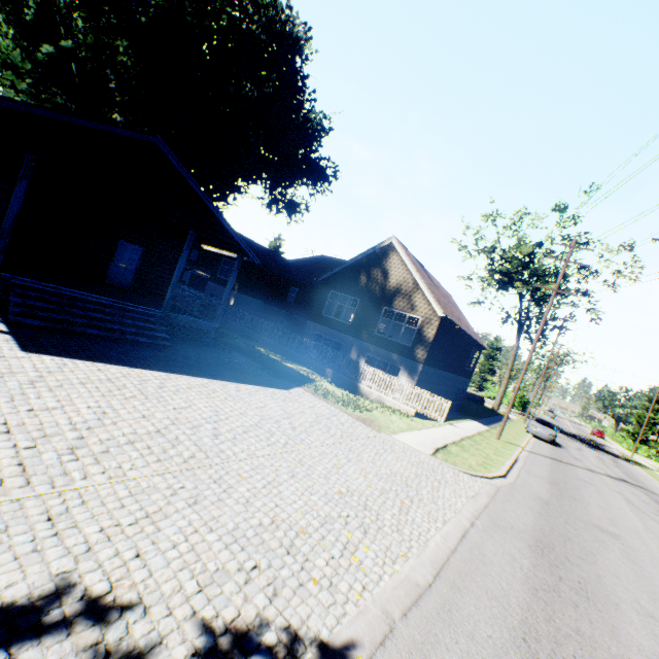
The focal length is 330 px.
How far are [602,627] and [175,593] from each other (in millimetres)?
6522

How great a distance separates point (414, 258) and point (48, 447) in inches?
983

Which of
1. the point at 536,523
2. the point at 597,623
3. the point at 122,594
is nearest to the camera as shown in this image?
the point at 122,594

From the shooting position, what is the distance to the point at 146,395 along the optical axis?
295 inches

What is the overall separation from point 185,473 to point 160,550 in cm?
168

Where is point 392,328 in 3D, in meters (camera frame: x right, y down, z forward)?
(7.50, -0.06, 39.03)

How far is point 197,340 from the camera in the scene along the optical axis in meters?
15.6

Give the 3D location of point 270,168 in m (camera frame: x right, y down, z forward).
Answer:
(-6.26, -17.03, 34.81)

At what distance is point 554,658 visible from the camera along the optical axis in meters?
4.21

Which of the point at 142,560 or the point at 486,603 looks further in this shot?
the point at 486,603

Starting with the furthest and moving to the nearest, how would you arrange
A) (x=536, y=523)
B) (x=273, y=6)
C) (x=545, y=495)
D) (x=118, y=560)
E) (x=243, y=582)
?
(x=273, y=6)
(x=545, y=495)
(x=536, y=523)
(x=243, y=582)
(x=118, y=560)

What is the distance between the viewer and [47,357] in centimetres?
756

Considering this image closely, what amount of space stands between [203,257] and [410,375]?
43681mm

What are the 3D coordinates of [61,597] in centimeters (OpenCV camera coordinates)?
(-227, 227, 279)

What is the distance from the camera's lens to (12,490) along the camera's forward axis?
3730 millimetres

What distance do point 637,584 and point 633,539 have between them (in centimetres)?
419

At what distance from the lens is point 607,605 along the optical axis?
5871mm

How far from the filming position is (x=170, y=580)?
3299mm

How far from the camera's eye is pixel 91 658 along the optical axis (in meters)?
2.48

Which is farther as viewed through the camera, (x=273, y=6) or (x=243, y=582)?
(x=273, y=6)

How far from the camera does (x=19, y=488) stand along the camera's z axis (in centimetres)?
379

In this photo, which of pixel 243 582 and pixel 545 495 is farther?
pixel 545 495

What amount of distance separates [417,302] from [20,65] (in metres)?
32.4
